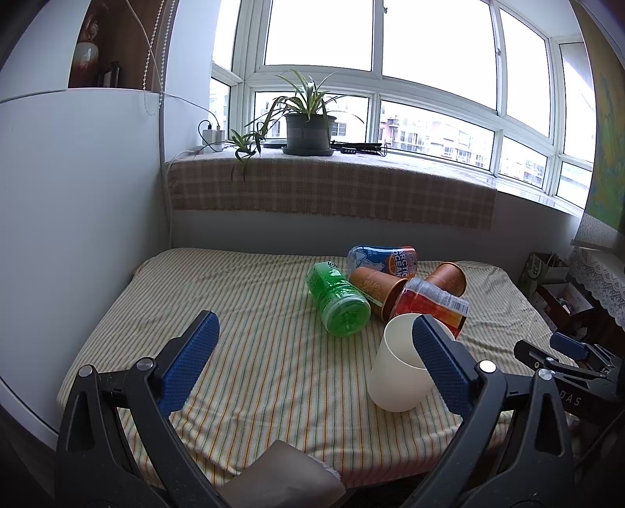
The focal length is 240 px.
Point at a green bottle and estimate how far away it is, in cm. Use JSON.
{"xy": [343, 307], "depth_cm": 28.9}
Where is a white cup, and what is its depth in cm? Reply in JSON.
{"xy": [398, 380], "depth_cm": 18.1}
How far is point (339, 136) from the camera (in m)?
1.22
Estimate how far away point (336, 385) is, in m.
0.24
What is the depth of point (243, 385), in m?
0.23
